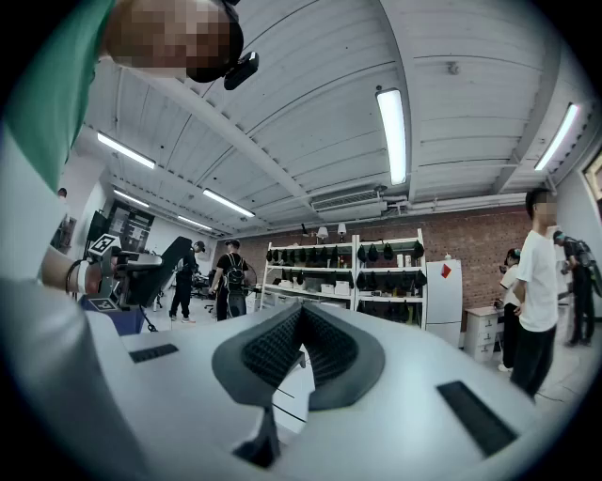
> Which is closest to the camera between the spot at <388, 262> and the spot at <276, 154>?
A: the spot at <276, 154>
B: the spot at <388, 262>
A: the spot at <276, 154>
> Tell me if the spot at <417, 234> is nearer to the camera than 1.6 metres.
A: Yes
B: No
B: No
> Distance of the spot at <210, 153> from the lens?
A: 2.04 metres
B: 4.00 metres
A: 2.04 metres
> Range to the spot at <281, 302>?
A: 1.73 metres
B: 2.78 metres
B: 2.78 metres
